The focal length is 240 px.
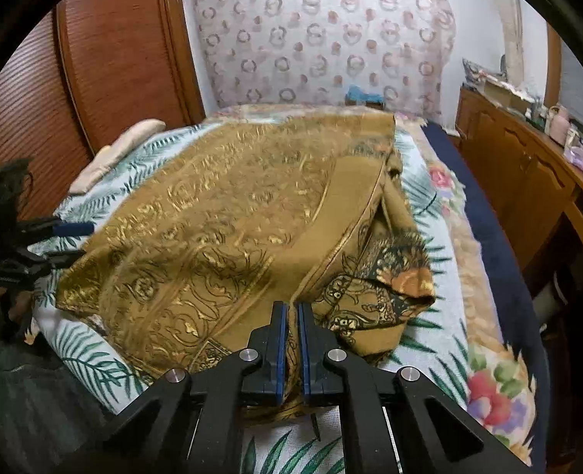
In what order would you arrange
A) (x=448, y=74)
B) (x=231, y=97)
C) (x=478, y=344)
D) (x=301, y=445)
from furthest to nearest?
(x=231, y=97)
(x=448, y=74)
(x=478, y=344)
(x=301, y=445)

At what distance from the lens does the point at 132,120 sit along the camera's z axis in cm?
86.7

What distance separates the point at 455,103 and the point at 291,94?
1498 mm

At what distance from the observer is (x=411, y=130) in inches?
41.96

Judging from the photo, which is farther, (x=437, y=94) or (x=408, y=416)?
(x=437, y=94)

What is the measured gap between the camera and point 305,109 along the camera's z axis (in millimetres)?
1347

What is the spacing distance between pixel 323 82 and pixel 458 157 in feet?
4.54

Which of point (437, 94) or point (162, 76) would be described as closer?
point (162, 76)

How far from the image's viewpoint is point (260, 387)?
6.4 centimetres

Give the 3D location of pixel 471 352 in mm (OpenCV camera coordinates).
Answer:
(361, 224, 330)

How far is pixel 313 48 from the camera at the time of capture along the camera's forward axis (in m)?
1.52

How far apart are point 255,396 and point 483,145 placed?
6.269ft

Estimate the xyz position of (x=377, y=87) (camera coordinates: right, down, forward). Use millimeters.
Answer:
(718, -1277, 1632)

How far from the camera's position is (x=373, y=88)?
1650 millimetres

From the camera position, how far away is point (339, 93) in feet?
5.81

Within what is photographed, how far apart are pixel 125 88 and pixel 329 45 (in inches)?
61.84

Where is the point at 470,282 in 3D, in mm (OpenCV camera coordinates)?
(428, 102, 442)

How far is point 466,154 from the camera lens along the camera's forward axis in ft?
4.90

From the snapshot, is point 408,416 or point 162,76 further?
point 162,76

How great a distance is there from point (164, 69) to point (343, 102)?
1.47m

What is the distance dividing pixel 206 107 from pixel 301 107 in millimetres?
1209

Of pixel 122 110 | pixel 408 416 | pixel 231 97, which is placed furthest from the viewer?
pixel 231 97

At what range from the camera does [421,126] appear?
1.12 m
